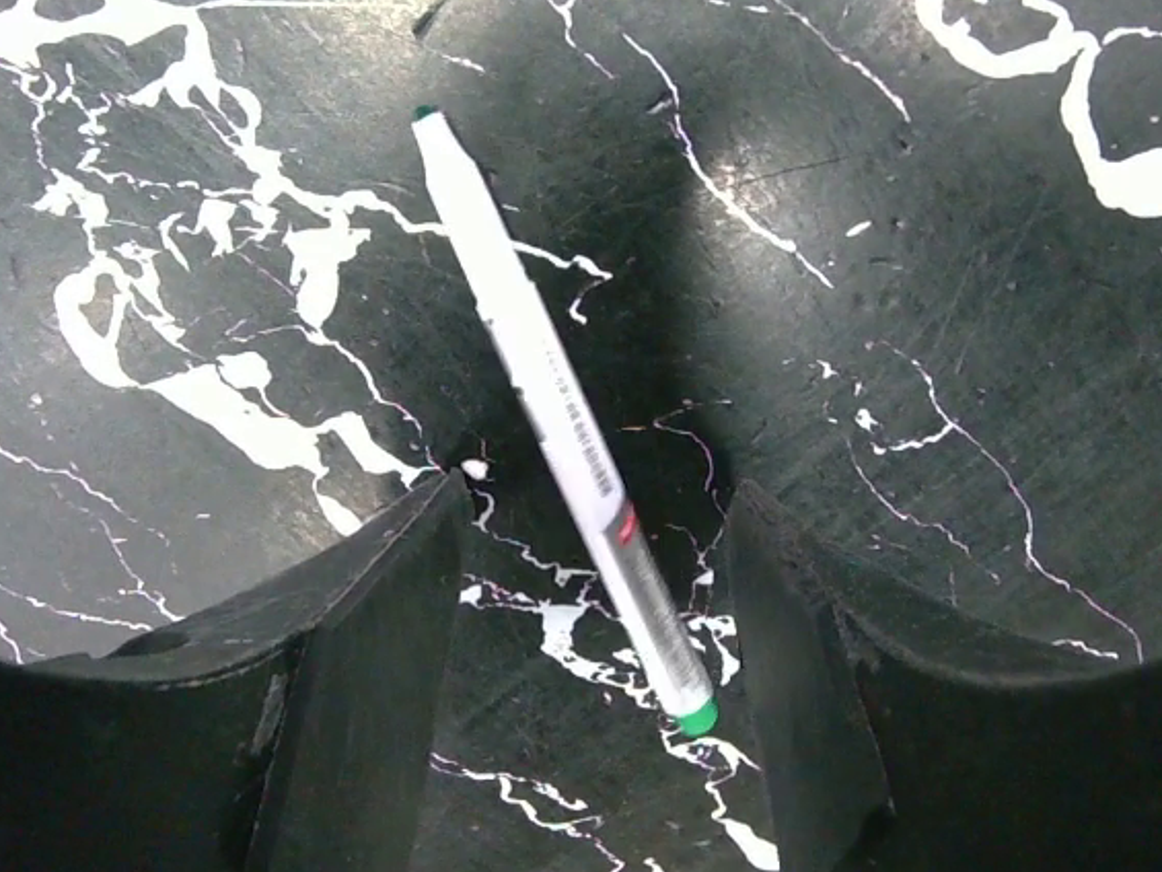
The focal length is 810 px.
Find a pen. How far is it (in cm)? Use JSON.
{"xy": [513, 311], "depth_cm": 13.6}
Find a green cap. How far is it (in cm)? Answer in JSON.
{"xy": [700, 722], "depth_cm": 17.3}
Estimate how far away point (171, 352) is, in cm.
13.5
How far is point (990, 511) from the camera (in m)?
0.16
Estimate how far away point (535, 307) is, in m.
0.14
